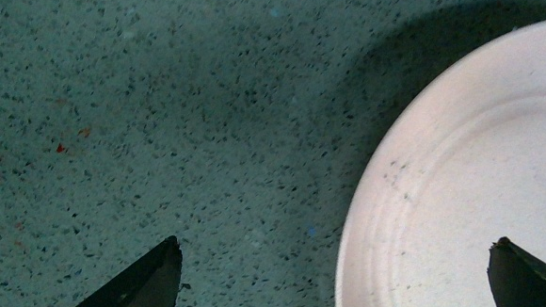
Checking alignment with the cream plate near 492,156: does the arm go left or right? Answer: Right
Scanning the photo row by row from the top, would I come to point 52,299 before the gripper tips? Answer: No
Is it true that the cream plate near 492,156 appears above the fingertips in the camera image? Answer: Yes
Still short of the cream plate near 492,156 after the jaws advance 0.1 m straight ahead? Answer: No
